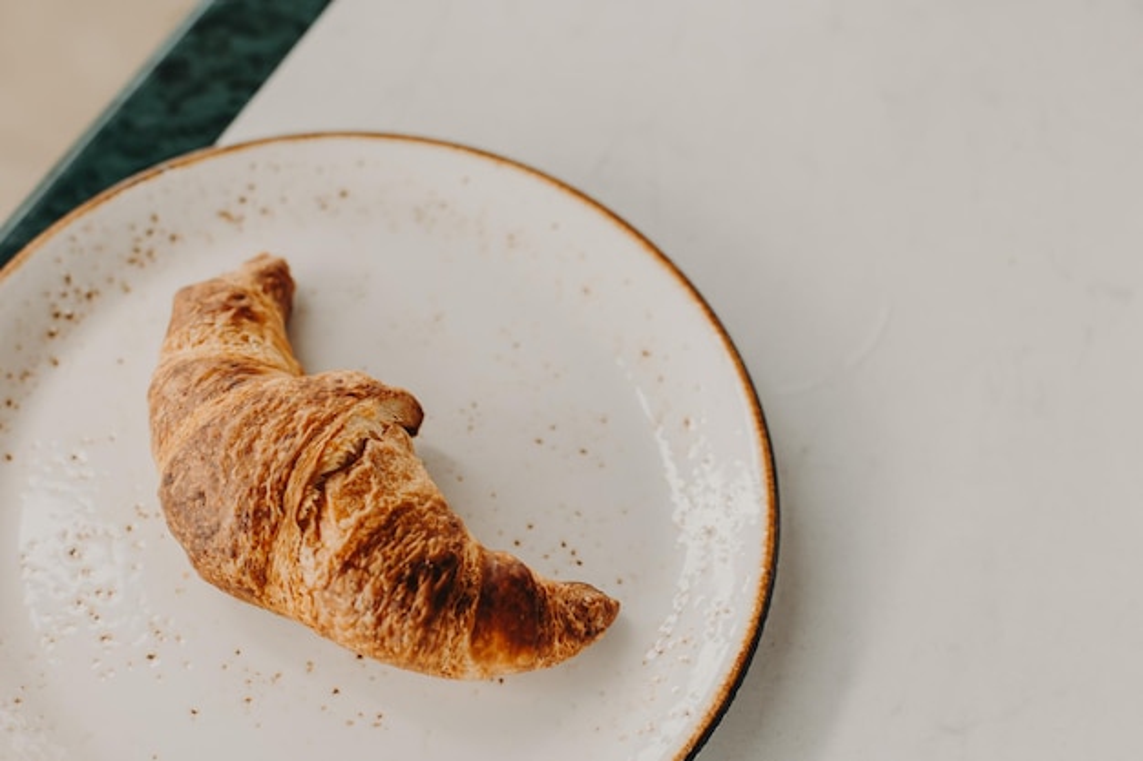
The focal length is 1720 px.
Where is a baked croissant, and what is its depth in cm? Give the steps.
Pixel: (335, 499)
Edge pixels: (163, 342), (543, 667)
Size in the image = sqrt((543 - 163)^2 + (667 - 342)^2) = 500 px
Actual size: about 14.3 cm
Depth = focal length * actual size / size in the image = 1720 * 14.3 / 500 = 49.2 cm
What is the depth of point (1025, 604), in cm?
54.7
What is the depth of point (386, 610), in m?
0.482
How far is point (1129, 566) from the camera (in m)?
0.556
